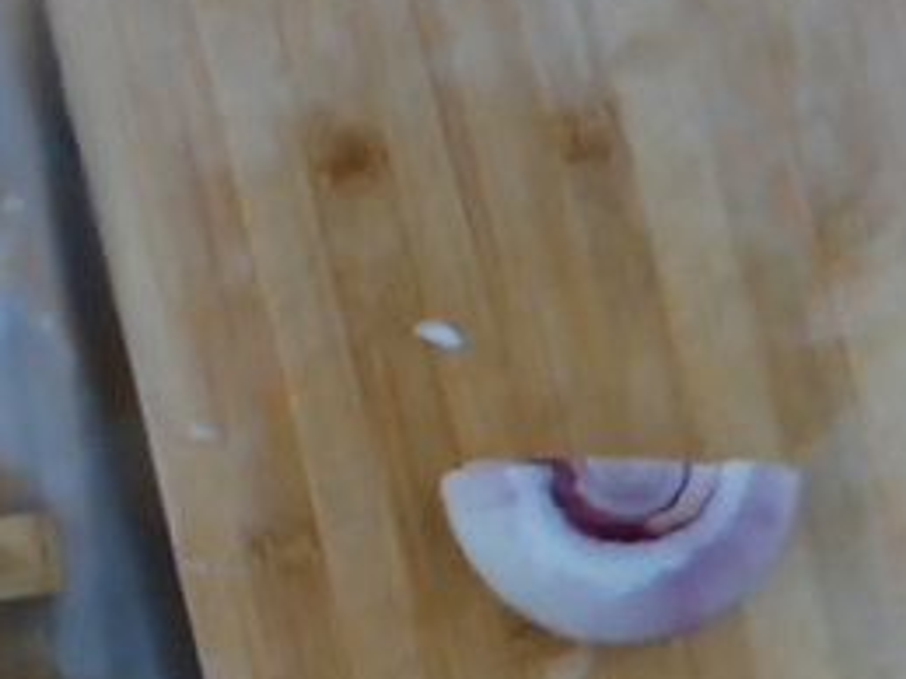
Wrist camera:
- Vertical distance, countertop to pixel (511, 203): 2 cm.
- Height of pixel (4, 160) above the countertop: 0 cm.
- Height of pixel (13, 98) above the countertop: 0 cm.
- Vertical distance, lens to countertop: 42 cm.
